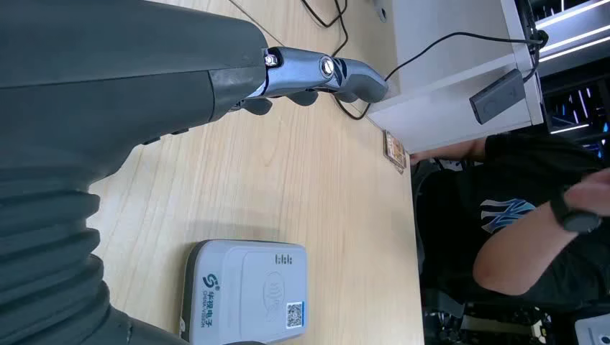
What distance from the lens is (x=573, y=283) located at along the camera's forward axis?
57.6 centimetres

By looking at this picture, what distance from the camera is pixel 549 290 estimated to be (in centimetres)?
58.5

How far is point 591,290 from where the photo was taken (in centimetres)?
57.2
